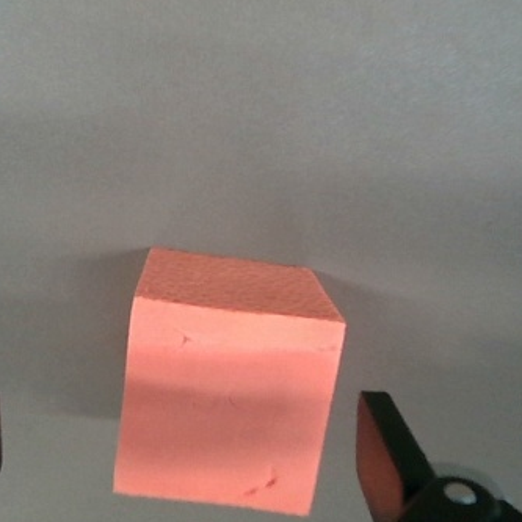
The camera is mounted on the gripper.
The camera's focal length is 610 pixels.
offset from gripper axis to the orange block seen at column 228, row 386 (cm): right 1.3 / up 1.1
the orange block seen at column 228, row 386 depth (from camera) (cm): 16.4
